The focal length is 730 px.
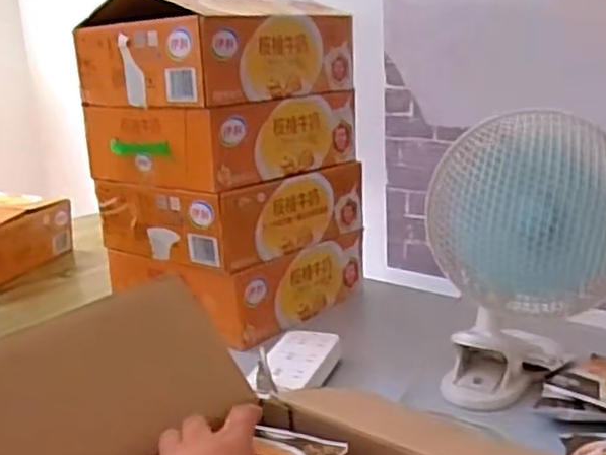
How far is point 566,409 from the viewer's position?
0.742m

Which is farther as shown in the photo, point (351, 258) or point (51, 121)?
point (51, 121)

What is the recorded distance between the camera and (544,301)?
80.5 cm

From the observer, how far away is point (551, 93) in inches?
46.68

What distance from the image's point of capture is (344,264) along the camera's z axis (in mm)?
1137

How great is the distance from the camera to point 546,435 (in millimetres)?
722

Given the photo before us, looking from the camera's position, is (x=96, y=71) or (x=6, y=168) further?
(x=6, y=168)

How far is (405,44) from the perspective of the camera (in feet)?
4.361

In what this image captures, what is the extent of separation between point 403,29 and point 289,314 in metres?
0.589

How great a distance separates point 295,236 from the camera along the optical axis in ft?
3.398

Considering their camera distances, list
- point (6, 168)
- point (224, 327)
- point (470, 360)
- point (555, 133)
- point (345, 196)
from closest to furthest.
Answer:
point (555, 133), point (470, 360), point (224, 327), point (345, 196), point (6, 168)

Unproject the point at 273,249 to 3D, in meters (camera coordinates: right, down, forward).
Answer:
(-0.041, 0.030, 1.002)

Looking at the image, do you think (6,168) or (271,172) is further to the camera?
(6,168)

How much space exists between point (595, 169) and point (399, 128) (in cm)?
64.2

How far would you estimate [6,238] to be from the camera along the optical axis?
50.31 inches

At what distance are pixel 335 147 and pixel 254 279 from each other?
0.816 feet

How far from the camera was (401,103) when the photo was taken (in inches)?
53.82

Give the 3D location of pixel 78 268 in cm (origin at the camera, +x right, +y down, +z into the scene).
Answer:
(-46.7, 8.6, 150.7)

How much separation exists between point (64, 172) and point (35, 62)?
1.037 ft

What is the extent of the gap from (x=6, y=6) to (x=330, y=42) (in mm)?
1286

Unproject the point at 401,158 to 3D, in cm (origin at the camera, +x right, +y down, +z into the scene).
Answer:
(18.7, -13.0, 139.5)

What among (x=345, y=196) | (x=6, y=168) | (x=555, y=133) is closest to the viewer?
(x=555, y=133)

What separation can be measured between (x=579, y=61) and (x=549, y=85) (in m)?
0.058
